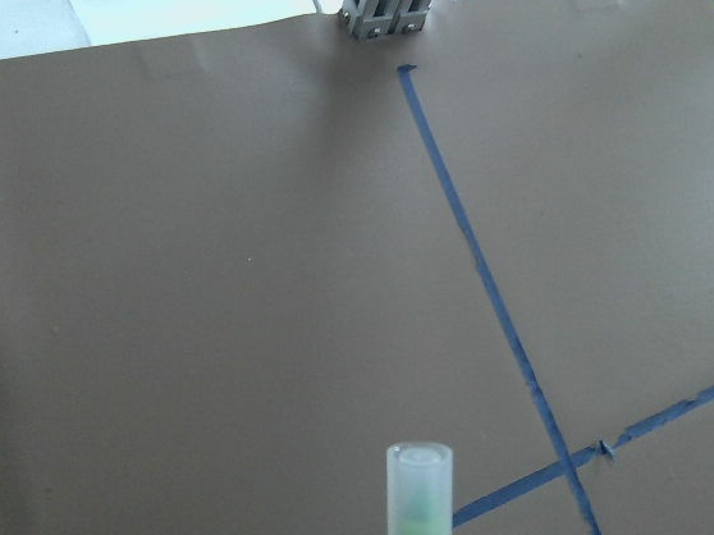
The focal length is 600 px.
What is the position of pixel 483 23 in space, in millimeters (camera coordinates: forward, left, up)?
(549, -116, 224)

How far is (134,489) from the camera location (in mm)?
358

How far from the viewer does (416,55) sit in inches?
20.38

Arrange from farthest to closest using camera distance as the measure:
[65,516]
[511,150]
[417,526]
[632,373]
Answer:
[511,150]
[632,373]
[65,516]
[417,526]

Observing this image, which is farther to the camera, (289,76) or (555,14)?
(555,14)

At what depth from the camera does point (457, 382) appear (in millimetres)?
429

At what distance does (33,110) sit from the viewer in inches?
16.58

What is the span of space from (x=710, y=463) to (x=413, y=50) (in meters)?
0.42

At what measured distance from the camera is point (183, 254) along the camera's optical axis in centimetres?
41.3

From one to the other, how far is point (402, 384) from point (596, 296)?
18.6 centimetres

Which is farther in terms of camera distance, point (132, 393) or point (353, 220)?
point (353, 220)

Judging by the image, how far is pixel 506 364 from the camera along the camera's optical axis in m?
0.44

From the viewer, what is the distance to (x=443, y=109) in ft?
1.66

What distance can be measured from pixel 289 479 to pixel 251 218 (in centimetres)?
18.2

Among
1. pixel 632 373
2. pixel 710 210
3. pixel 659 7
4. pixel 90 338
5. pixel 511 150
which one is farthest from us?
pixel 659 7

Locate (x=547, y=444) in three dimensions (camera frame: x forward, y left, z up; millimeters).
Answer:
(429, -139, -130)

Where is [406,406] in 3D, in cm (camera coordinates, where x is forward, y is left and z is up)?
(41.4, -3.5, -9.7)

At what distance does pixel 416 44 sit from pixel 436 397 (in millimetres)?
304

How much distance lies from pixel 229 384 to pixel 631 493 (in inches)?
11.99

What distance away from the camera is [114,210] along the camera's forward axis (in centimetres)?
41.2

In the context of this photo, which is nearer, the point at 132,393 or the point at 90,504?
the point at 90,504

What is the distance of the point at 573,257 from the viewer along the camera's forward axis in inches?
19.26

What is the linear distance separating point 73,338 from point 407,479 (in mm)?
305
